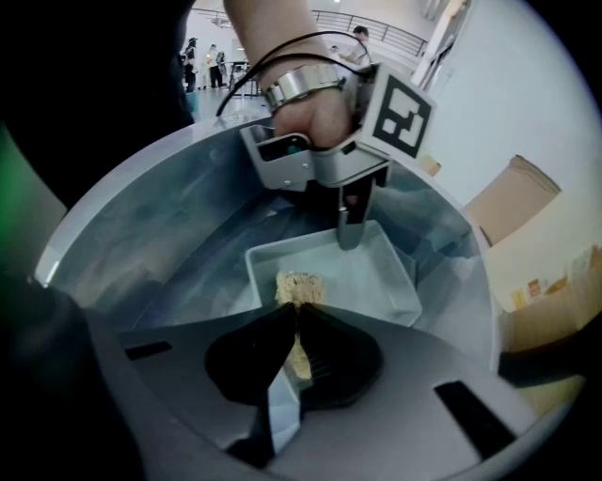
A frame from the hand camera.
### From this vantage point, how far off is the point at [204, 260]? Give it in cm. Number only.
15

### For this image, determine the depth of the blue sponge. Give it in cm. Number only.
Can't see any blue sponge

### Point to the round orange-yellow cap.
No round orange-yellow cap visible

